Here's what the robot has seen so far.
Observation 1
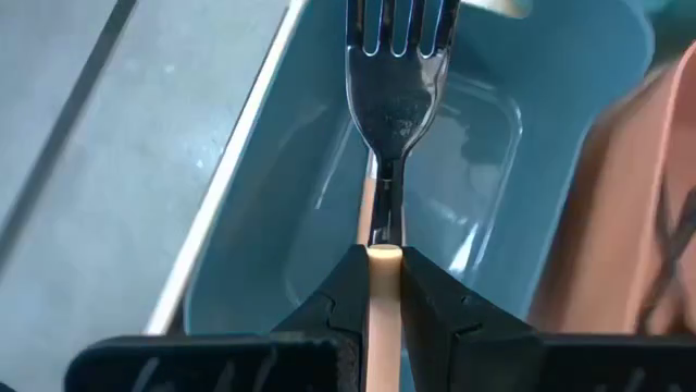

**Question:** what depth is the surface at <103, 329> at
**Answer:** ~117.7 centimeters.

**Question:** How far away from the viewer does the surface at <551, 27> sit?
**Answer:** ~21.6 centimeters.

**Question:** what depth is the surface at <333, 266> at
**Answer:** ~29.2 centimeters.

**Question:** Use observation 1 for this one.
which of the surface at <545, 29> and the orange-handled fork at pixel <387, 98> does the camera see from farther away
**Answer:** The surface at <545, 29>.

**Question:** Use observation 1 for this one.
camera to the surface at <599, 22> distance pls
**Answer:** ~19.5 centimeters.

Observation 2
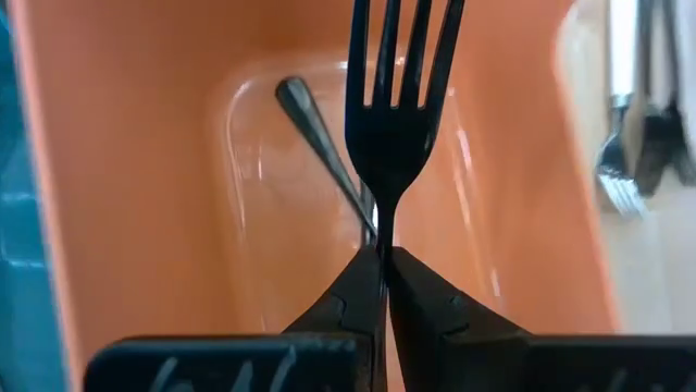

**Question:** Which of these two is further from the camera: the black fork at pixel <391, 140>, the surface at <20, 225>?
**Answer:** The surface at <20, 225>.

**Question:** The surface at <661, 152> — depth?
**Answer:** ~24.2 centimeters.

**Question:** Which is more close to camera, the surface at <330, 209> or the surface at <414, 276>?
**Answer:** The surface at <414, 276>.

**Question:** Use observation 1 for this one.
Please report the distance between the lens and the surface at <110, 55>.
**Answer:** ~129.2 centimeters.

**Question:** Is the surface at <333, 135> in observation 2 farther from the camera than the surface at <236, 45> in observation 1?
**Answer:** No.

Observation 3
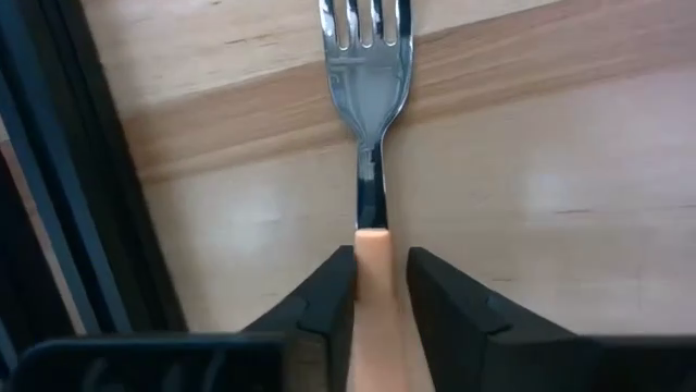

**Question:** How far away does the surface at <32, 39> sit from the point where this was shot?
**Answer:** ~9.8 centimeters.

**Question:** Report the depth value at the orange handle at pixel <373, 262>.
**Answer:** ~9.6 centimeters.

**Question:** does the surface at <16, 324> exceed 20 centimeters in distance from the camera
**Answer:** No.

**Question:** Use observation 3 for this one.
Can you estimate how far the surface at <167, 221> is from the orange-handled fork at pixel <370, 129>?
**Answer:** ~7.6 centimeters.

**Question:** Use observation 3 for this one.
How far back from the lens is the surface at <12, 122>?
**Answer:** ~10.4 centimeters.

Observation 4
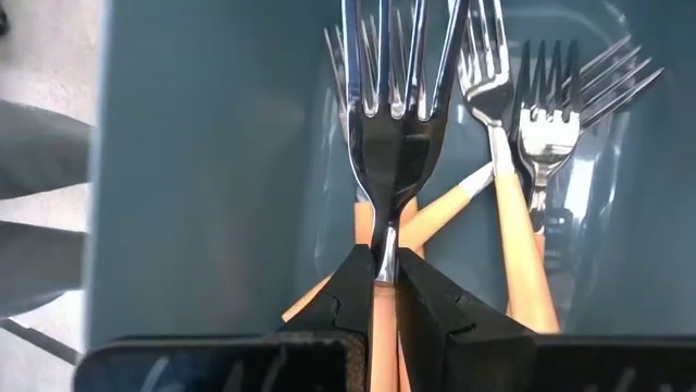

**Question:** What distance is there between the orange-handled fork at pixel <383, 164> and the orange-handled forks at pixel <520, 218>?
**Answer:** ~9.5 centimeters.

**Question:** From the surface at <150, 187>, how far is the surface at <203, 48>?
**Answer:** ~5.2 centimeters.

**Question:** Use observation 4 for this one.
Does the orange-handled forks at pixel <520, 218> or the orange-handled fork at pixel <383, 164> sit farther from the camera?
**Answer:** The orange-handled forks.

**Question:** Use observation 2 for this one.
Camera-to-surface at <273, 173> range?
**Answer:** ~20.1 centimeters.

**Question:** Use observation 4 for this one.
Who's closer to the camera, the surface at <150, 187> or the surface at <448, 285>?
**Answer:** The surface at <448, 285>.

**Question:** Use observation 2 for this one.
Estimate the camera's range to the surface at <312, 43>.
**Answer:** ~20.1 centimeters.

